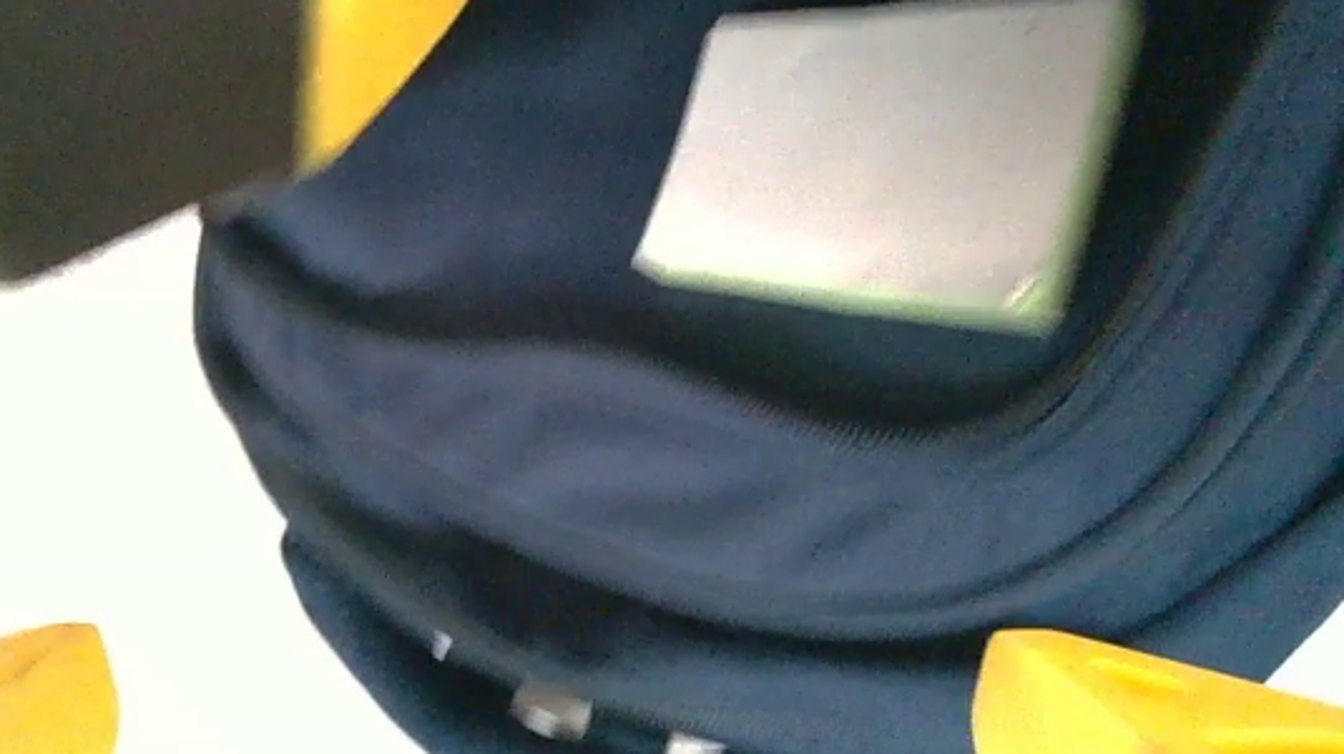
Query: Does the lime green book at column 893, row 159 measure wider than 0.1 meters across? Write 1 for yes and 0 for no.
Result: 0
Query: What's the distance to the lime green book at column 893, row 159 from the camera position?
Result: About 0.172 meters from the camera.
